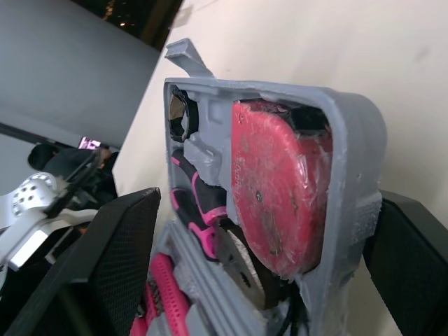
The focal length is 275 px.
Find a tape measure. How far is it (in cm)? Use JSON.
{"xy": [272, 188], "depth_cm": 8.1}
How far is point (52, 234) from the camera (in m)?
0.218
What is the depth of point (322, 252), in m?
0.071
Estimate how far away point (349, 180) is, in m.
0.064
